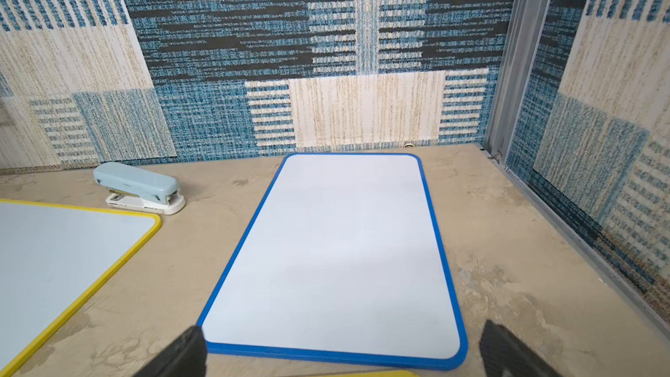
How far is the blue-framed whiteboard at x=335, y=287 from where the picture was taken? The depth is 25.7 centimeters.
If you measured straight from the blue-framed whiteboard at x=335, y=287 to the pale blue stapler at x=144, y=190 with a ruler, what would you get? 25.9 centimeters
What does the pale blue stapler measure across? That'd be about 5.1 centimeters.
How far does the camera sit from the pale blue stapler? I'd estimate 34.0 centimeters.
